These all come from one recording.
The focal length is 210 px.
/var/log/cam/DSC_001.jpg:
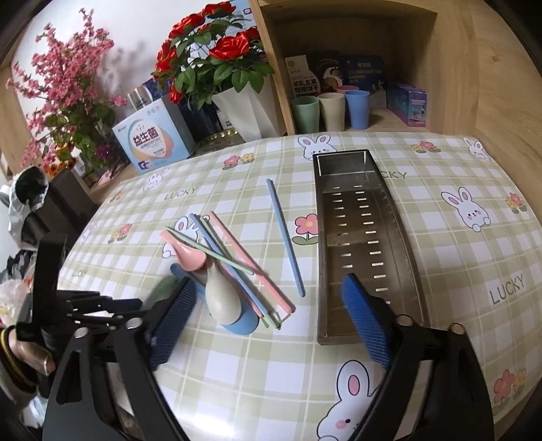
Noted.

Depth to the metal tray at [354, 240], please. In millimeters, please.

244 millimeters.

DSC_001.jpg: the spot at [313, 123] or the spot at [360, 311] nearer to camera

The spot at [360, 311].

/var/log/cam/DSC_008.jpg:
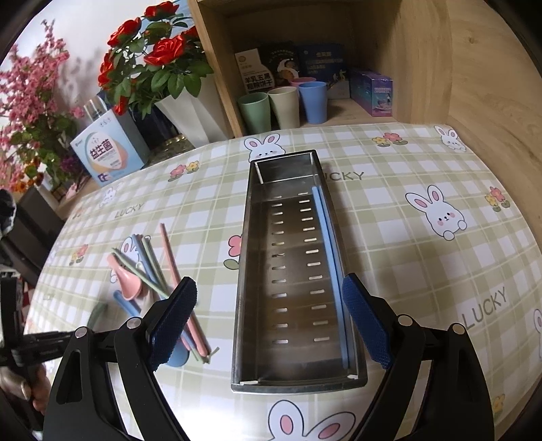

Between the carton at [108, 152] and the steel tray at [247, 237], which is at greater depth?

The carton.

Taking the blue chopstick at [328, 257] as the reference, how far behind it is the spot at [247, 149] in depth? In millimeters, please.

184 millimeters.

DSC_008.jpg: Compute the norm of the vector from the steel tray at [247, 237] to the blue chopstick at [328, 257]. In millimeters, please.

88 millimeters.

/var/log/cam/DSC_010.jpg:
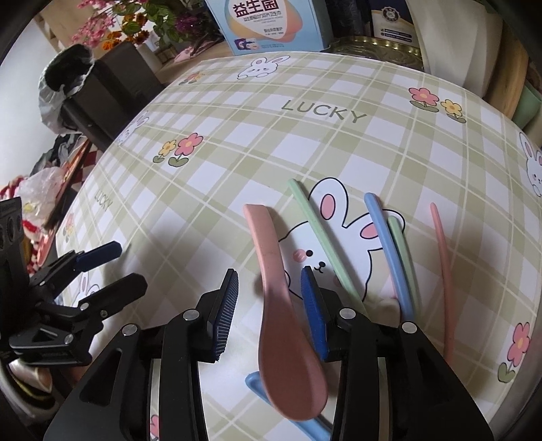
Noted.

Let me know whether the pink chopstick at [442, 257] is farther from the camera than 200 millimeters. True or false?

False.

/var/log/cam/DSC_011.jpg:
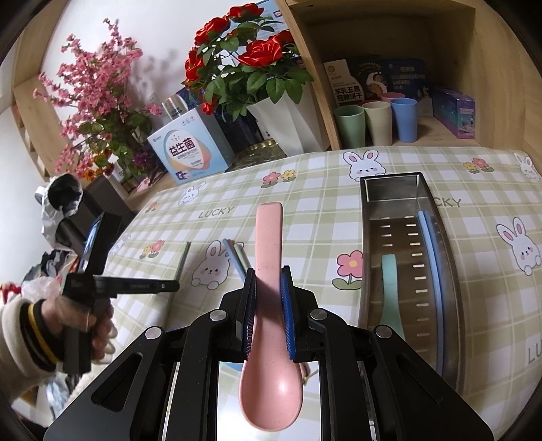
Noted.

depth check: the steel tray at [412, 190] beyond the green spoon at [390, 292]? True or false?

True.

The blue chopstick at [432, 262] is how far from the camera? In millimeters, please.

177 millimeters.

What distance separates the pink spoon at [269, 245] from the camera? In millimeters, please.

121 millimeters.

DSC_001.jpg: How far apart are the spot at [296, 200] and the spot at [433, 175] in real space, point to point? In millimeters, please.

261 millimeters.

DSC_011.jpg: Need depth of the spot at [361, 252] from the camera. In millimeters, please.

236 millimeters.

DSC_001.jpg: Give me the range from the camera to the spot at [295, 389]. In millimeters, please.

147 millimeters.

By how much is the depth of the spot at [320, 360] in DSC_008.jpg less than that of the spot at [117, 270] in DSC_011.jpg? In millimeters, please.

287 millimeters.

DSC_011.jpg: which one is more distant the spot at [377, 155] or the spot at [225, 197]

The spot at [225, 197].

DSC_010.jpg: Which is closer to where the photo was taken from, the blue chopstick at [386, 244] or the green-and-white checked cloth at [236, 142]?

The blue chopstick.

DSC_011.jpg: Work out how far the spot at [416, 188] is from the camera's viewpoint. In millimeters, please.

243 millimeters.

